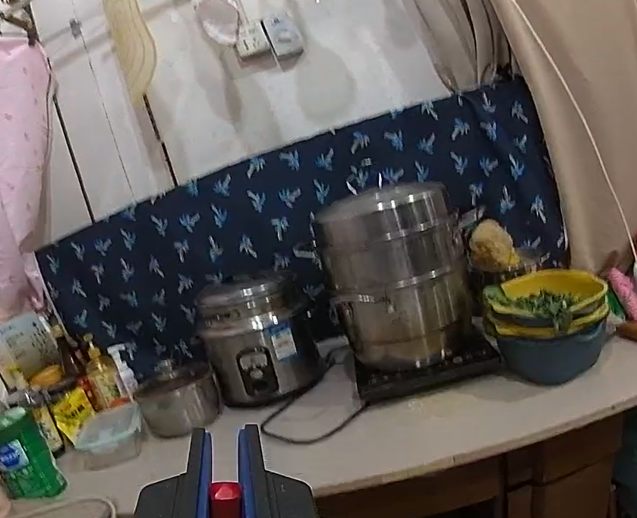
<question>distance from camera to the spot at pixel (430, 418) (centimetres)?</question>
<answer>Around 75.3 cm.</answer>
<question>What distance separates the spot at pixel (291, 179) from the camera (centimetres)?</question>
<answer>Around 116.0 cm.</answer>
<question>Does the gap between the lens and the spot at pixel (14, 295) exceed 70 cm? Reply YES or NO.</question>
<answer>YES.</answer>
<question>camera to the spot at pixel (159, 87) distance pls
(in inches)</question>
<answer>Around 49.0 in.</answer>
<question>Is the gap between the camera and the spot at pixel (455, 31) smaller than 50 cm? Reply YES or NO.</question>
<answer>NO.</answer>
